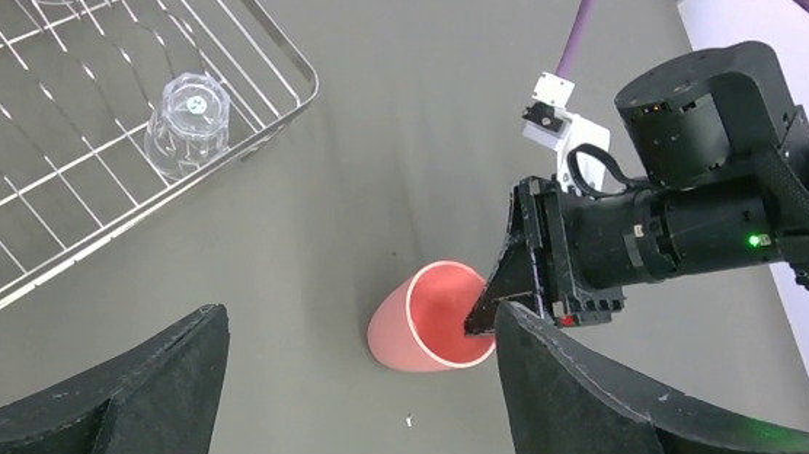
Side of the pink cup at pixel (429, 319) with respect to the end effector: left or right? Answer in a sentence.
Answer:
To grasp the pink cup at pixel (429, 319), the jaws have to slide right.
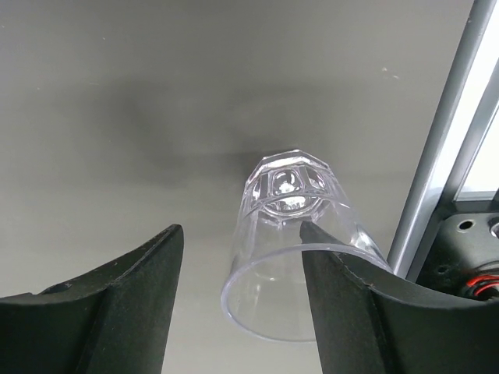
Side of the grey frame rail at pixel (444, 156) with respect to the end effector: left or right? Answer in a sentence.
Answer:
To grasp the grey frame rail at pixel (444, 156), the jaws have to slide right.
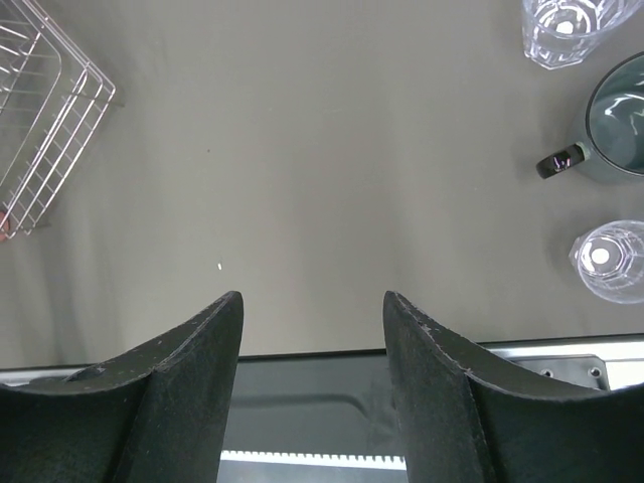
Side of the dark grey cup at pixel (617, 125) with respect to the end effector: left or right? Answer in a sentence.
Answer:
To grasp the dark grey cup at pixel (617, 125), the jaws have to slide right.
